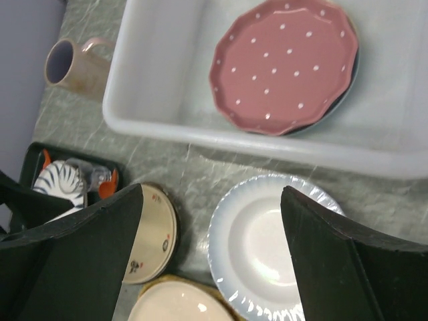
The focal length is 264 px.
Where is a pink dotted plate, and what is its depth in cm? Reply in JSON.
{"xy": [284, 63], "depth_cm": 35.4}
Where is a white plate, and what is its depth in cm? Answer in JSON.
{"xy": [267, 248], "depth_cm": 34.2}
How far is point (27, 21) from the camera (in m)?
0.668
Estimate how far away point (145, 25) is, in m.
0.383
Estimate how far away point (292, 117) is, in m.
0.338
